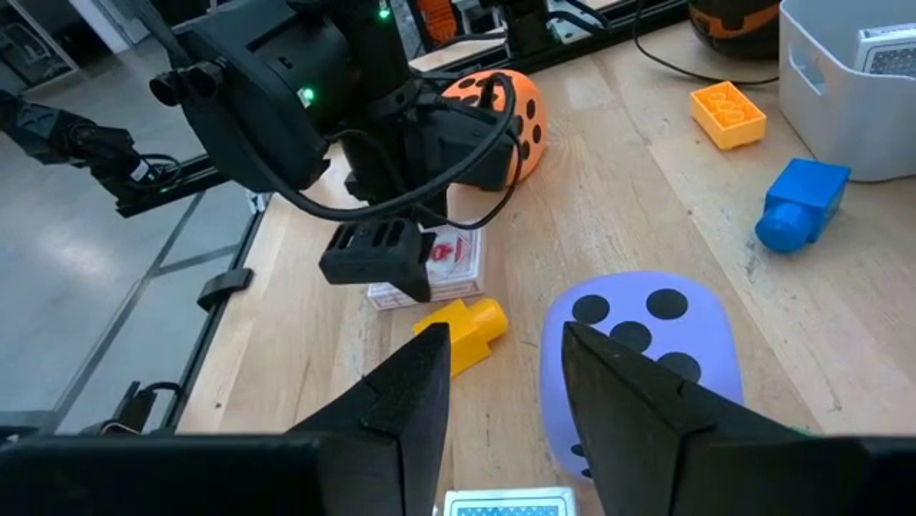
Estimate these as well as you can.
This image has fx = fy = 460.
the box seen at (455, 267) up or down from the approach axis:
down
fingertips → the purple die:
12 centimetres
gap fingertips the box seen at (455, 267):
24 centimetres
